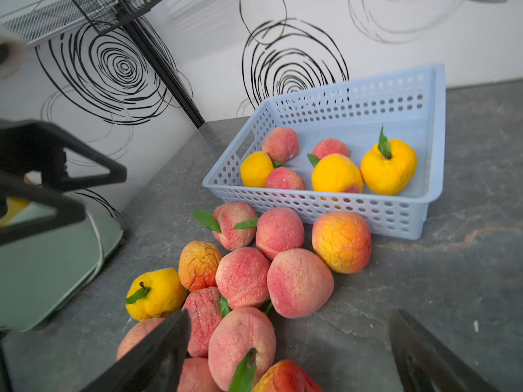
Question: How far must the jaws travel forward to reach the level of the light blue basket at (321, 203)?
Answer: Roughly 18 centimeters.

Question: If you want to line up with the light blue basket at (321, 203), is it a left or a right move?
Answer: Right, that's it.

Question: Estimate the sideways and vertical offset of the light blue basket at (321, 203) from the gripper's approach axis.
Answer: Move the gripper 4 centimeters right and 4 centimeters down.

